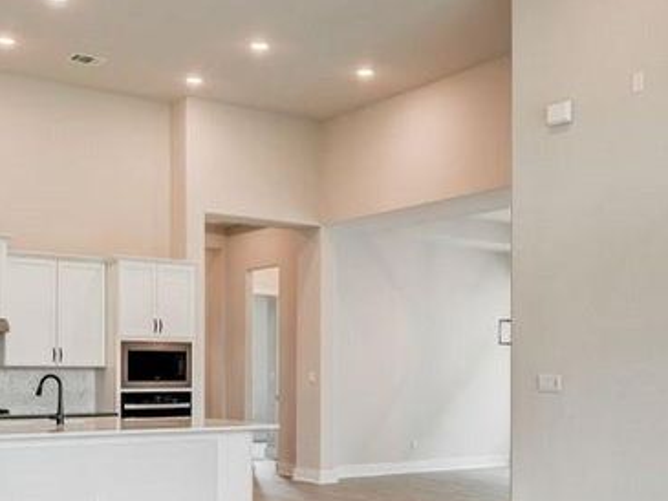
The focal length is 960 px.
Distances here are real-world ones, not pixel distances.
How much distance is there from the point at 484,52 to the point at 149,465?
14.5 feet

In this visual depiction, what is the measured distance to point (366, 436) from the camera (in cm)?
1075

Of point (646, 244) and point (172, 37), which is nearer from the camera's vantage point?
point (646, 244)

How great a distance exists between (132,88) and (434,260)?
13.2ft

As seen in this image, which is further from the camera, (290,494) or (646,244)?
(290,494)

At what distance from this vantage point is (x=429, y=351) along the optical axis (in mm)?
11397

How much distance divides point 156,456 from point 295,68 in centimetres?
388

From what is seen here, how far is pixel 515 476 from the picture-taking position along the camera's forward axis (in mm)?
5994

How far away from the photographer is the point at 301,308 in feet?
35.3

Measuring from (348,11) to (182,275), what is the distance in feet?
10.2

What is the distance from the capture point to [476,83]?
8.67 m

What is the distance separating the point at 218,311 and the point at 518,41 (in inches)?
282

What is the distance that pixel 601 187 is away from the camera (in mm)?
5658

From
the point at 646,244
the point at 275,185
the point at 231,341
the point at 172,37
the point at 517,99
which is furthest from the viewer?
the point at 231,341

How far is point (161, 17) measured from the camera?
25.5ft

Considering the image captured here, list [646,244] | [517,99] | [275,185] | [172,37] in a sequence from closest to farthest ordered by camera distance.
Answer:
[646,244] → [517,99] → [172,37] → [275,185]

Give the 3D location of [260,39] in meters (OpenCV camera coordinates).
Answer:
(-0.57, -1.69, 8.19)

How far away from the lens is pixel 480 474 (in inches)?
430

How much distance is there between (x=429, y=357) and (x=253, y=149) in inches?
128

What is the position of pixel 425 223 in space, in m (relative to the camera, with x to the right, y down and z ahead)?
(0.99, -0.27, 10.38)

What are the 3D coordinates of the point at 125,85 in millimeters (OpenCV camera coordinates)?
(-1936, -1522, 9529)

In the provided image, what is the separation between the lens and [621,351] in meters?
5.40
